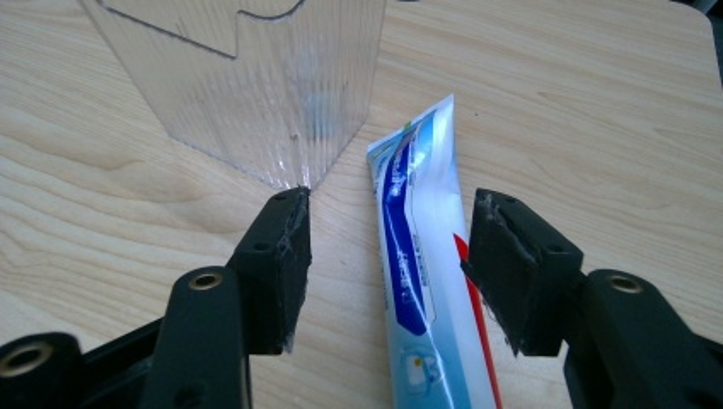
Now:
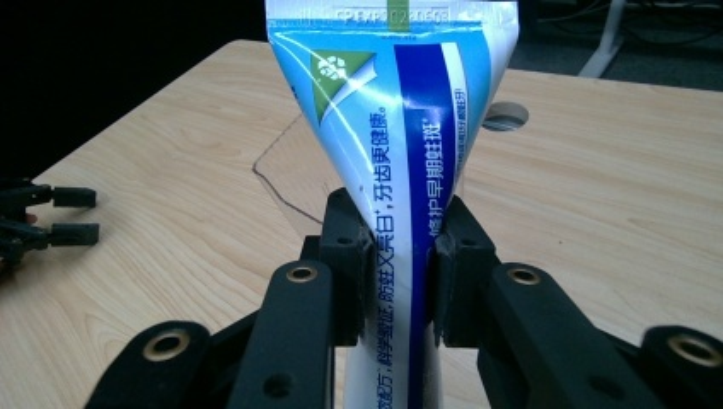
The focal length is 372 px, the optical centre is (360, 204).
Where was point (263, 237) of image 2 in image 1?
[83, 112]
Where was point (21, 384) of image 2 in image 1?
out of view
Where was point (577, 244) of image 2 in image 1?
[493, 116]
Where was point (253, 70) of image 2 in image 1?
out of view
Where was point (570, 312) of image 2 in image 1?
on the gripper
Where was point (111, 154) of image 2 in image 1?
out of view
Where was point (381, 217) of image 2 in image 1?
moved
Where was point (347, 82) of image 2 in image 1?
out of view
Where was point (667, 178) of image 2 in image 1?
[568, 56]
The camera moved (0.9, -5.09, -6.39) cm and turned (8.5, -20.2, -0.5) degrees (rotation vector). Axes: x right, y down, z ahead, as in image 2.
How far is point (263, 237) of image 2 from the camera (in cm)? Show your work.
Same point in image 1: (83, 112)
Lens distortion: small
With the camera's turn undone = (83, 112) rotated by (-8.5, 20.2, 0.5) degrees = (254, 178)
Parallax in y = 178 − 237 = -59 px
Pixels from centre = 178 − 204 = -26 px
Depth = (focal length × move down − pixels from centre × move ahead) ÷ parallax = (372 × (-5.09) − (-26) × (-6.39)) ÷ (-59) = (-1893.48 − 166.14) ÷ (-59) = -2059.62 ÷ (-59) = 34.9 cm
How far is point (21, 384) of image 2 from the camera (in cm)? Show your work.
Same point in image 1: out of view, so can't triangulate
Depth by eye ≈ 30.2 cm
